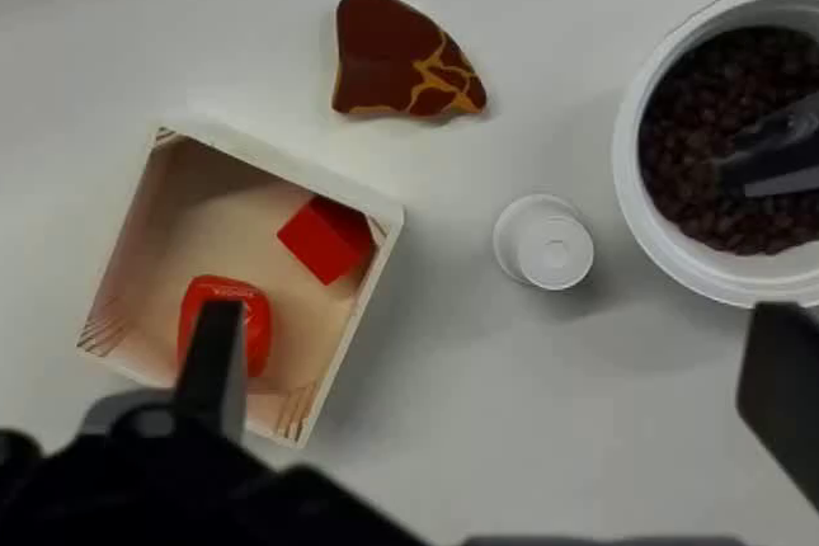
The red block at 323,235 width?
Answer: about 4.1 cm
